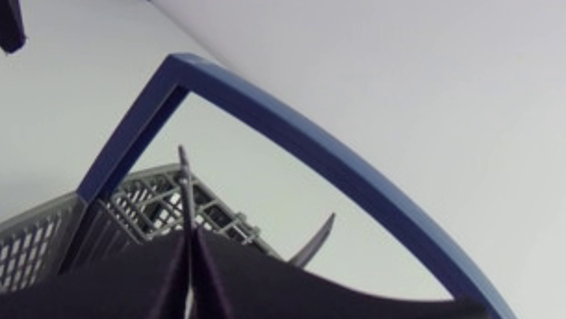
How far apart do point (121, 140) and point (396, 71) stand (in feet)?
1.919

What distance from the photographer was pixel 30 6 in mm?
545

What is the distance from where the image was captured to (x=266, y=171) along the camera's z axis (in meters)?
0.589

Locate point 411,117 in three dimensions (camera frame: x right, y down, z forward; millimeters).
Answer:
(215, -65, 679)

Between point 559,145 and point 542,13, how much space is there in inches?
8.01

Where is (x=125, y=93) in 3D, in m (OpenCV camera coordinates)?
(-0.204, -0.085, 0.517)

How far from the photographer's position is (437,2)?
62.6 centimetres

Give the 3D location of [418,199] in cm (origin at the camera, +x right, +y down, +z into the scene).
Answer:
(23.3, 6.9, 69.5)

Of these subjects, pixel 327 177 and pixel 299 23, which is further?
pixel 299 23

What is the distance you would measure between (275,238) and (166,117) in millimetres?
332

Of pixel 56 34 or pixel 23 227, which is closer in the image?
pixel 23 227

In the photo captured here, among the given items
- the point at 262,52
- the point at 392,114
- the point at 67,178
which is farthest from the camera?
the point at 262,52

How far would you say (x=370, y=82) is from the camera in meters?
0.702

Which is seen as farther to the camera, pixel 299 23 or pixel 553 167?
pixel 299 23

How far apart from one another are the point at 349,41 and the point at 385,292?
1.354 feet

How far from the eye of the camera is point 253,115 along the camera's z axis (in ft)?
0.475

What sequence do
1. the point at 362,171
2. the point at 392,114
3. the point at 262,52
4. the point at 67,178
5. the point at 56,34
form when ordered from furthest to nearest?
the point at 262,52
the point at 392,114
the point at 56,34
the point at 67,178
the point at 362,171

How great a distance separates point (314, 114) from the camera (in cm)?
75.5

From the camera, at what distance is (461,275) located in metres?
0.130

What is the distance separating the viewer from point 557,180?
582 millimetres

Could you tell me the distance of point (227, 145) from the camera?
1.892ft

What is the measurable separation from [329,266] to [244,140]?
0.228 meters

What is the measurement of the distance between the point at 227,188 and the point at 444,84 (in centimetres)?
39.3
